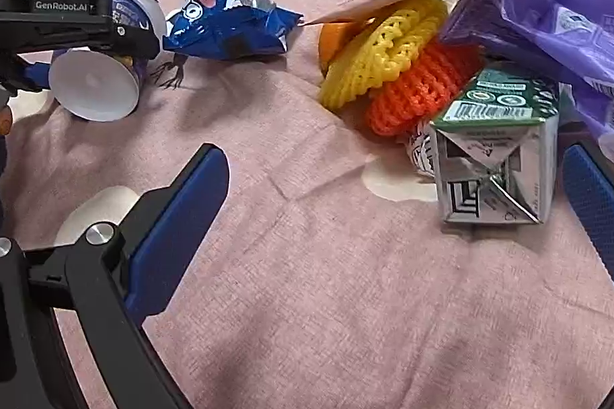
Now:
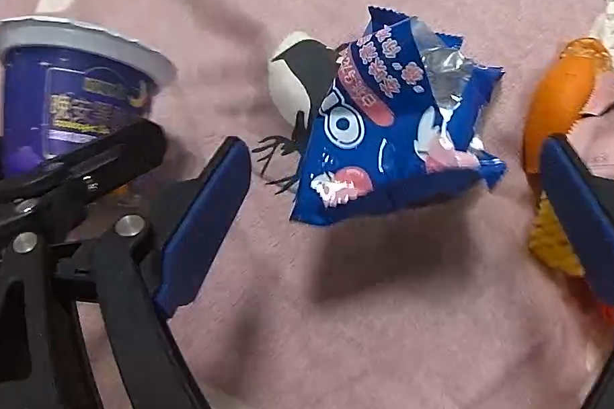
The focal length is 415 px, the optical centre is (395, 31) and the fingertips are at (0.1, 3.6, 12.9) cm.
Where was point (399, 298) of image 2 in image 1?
[230, 121]
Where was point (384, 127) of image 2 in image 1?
[211, 7]
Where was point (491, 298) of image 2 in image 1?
[285, 112]
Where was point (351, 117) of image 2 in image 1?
[196, 8]
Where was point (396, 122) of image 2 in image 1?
[216, 3]
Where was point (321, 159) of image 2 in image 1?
[181, 31]
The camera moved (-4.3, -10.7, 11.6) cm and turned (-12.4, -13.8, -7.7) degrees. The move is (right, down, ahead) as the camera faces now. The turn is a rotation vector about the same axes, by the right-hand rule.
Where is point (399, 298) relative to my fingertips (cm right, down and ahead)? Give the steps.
Match in image 1: (230, 121)
Lens distortion: too large to triangulate
Depth by eye ≈ 12.9 cm
Right of the camera ≈ 0.2 cm
Down from the camera ≈ 9.7 cm
Offset = (right, down, depth) - fingertips = (0.2, 9.7, 12.9) - (0.1, 3.6, 12.9) = (0.1, 6.1, 0.0) cm
Would closing now pinch that exact spot? no
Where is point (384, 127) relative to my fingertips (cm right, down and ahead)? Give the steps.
Match in image 1: (211, 7)
Lens distortion: large, but it mostly cancels out here
Corrected for the turn = (211, 7) rotated by (12.4, 13.8, 7.7) degrees = (327, -98)
Disparity in y = -98 - 127 = -225 px
Pixels from centre = -98 - 31 = -129 px
Depth = (focal length · move down - pixels from centre · move ahead) / disparity = (415 · (-10.7) - (-129) · 11.6) / (-225) = (-4440.5 - (-1496.4)) / (-225) = -2944.1 / (-225) = 13.1 cm
Right of the camera = (x - centre x) · depth / focal length = (384 - 395) · 13.1 / 415 = -0.3 cm
Down from the camera = (y - centre y) · depth / focal length = (127 - 31) · 13.1 / 415 = 3.0 cm
Offset = (right, down, depth) - fingertips = (-0.3, 3.0, 13.1) - (0.1, 3.6, 12.9) = (-0.4, -0.6, 0.2) cm
Would closing now pinch that exact spot? yes
